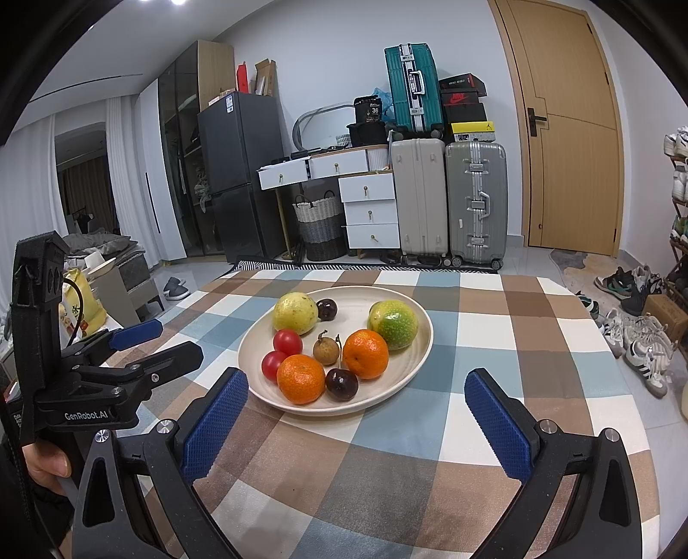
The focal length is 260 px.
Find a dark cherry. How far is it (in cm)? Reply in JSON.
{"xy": [340, 381], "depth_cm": 19.9}
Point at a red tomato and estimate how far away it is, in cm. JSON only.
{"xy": [287, 342], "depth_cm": 24.8}
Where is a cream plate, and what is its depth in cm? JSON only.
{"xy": [354, 301], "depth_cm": 33.5}
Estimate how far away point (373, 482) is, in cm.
14.2
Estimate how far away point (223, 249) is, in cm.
215.3
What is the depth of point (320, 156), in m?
1.470
